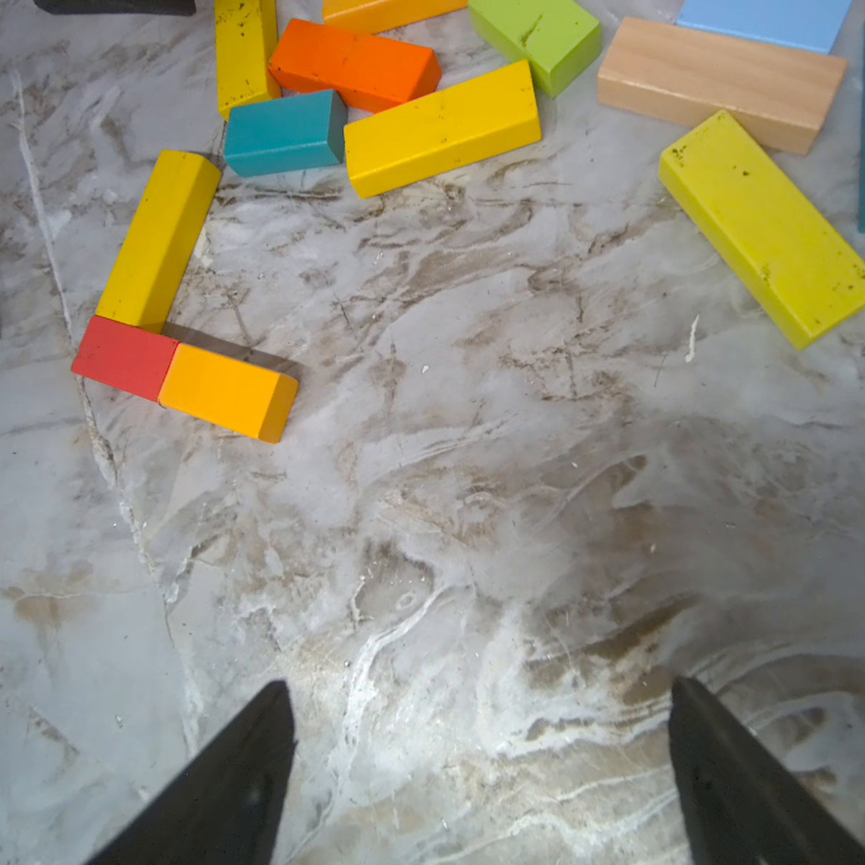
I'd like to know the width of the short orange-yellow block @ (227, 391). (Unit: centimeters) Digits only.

2.8

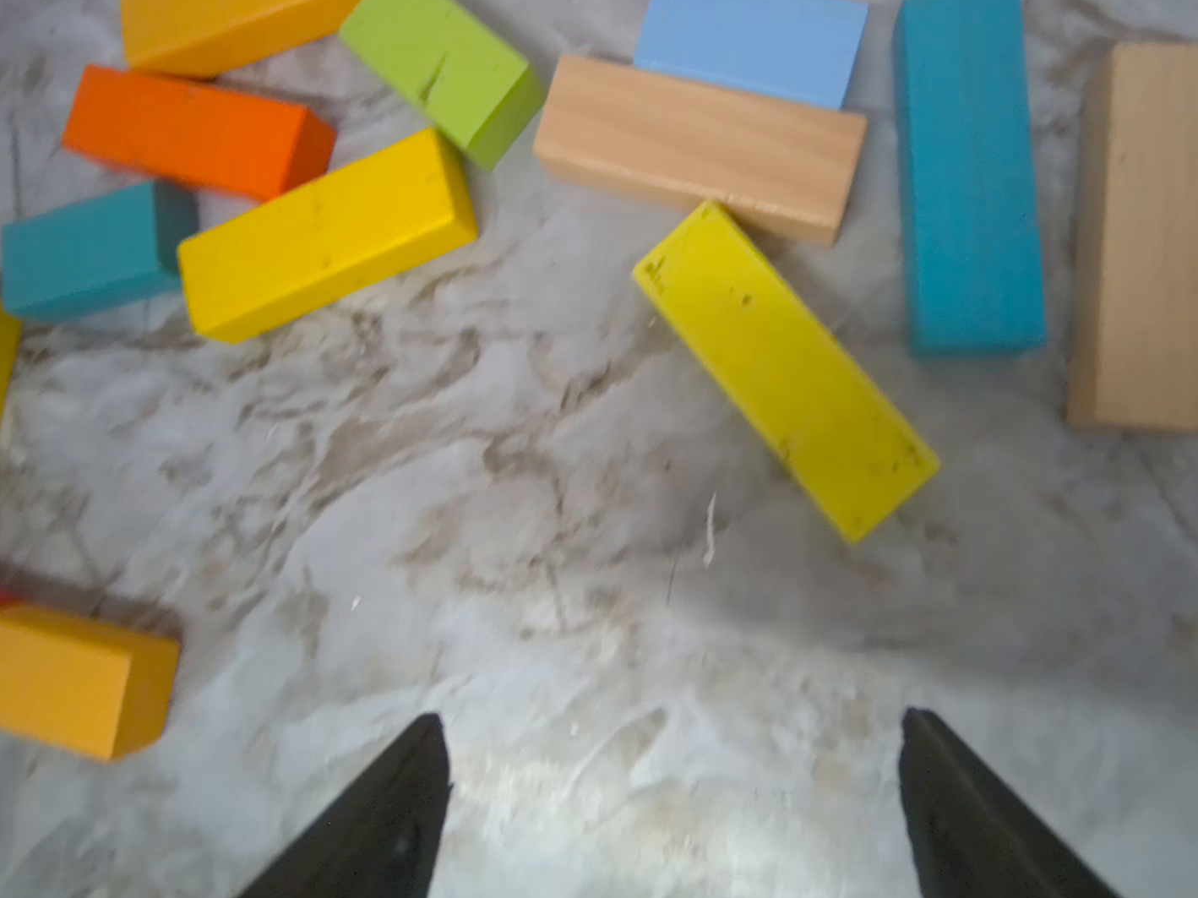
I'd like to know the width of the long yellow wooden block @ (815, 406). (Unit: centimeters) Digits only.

2.9

